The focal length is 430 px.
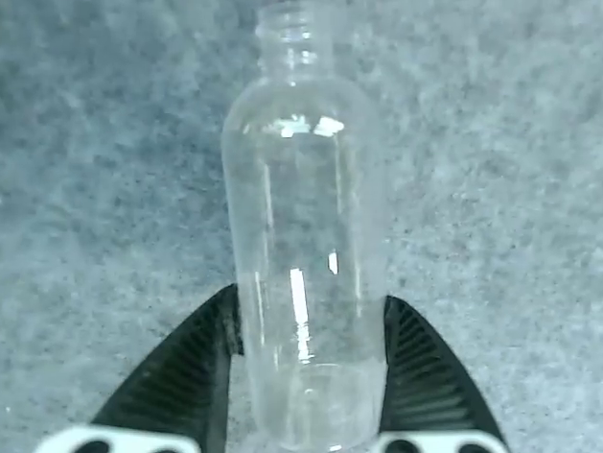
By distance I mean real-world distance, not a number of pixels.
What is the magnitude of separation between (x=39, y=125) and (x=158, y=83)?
0.037 m

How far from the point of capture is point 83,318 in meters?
0.145

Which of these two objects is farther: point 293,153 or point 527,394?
point 527,394

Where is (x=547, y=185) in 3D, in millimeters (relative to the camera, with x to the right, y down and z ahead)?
(78, -13, 136)

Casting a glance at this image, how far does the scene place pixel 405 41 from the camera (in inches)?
4.85

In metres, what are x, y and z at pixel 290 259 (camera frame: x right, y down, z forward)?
(-0.003, 0.010, 0.127)

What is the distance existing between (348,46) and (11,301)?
0.133 metres

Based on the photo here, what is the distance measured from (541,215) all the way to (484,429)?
85 mm

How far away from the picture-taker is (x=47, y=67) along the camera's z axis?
4.86 inches

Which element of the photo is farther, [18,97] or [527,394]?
[527,394]

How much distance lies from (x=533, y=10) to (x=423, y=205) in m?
0.063

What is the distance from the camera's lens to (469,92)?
127mm

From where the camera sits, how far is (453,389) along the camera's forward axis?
0.088 metres

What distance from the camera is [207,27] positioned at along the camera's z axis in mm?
121

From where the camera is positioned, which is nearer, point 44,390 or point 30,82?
point 30,82

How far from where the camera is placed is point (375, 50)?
12.4 centimetres

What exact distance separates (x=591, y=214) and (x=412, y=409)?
0.098m

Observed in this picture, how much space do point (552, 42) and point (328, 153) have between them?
74mm

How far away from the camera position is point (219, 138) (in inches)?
5.10

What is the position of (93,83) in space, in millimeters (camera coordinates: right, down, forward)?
(-59, -41, 125)

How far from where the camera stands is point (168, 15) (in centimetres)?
12.0
